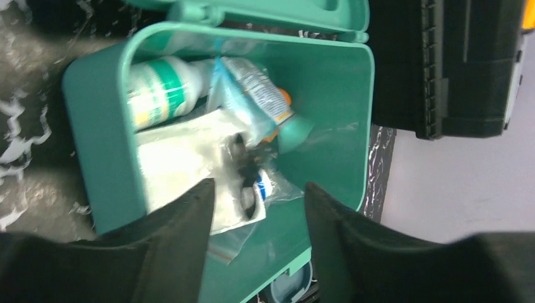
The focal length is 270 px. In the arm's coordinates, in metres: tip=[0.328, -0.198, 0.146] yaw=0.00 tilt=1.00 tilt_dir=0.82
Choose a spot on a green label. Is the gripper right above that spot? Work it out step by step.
Green label: at (158, 91)
Going straight down, the gripper lands at: (194, 165)
Error right in the image ≈ -0.013 m
Error up in the image ≈ 0.051 m
Image right, in the arm's axes = (cos(yaw), sin(yaw)) = (cos(0.00), sin(0.00)) = (1.000, 0.000)
Image up, in the arm's axes = (-sin(yaw), cos(yaw)) = (0.000, 1.000)
Move = error right * image right + error up * image up = -0.013 * (1.000, 0.000) + 0.051 * (0.000, 1.000) = (-0.013, 0.051) m
Goal = tip + move = (0.328, -0.198) + (-0.013, 0.051) = (0.315, -0.147) m
Length of the move = sqrt((-0.013)^2 + 0.051^2) = 0.053 m
Lined up (within 0.02 m)? 0.053 >= 0.02, so no
